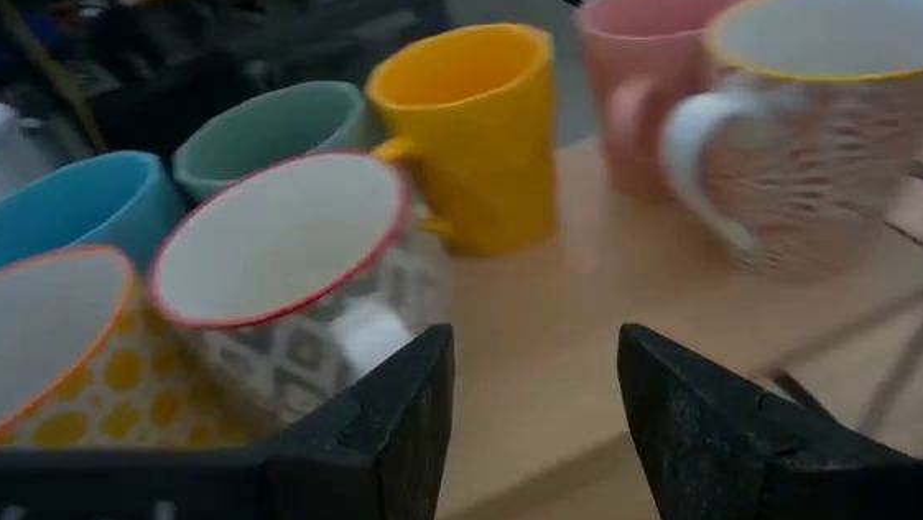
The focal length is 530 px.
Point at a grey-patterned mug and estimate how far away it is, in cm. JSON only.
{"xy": [285, 270], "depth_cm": 19.3}
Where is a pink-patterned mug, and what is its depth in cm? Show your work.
Location: (828, 114)
Edge pixels: (706, 33), (911, 161)
Span in pixels = sqrt((911 - 706)^2 + (161 - 33)^2) = 242 px
True span ≈ 8.6 cm
Distance = focal length * true span / span in pixels = 530 * 8.6 / 242 = 18.8 cm
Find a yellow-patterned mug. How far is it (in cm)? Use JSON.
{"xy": [46, 352], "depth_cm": 18.6}
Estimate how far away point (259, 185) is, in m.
0.20
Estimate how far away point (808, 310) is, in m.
0.22
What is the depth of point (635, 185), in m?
0.29
